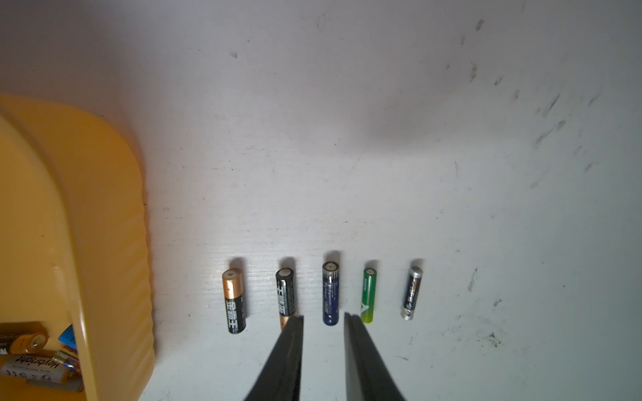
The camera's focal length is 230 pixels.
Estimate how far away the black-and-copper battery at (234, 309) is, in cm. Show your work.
Real size: about 5.0 cm
Endpoints: (231, 268), (236, 333)
Size in pixels = sqrt((236 - 231)^2 + (333 - 268)^2) = 65 px
Depth = focal length * real size / size in pixels = 230 * 5.0 / 65 = 17.7 cm
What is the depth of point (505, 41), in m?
0.139
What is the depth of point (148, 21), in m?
0.132
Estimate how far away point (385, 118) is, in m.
0.150
